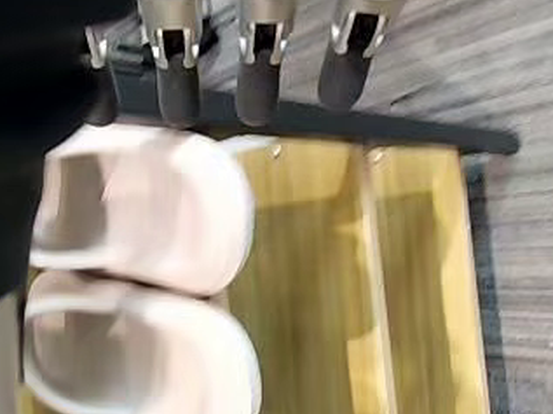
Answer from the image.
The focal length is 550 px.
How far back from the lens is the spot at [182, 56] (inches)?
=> around 5.7 inches
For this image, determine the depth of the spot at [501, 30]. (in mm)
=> around 663 millimetres
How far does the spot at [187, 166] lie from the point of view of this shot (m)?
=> around 0.302 metres
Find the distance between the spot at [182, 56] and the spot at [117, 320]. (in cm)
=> around 24.6 centimetres
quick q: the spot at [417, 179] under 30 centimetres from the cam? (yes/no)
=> no
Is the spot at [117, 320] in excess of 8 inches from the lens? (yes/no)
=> yes
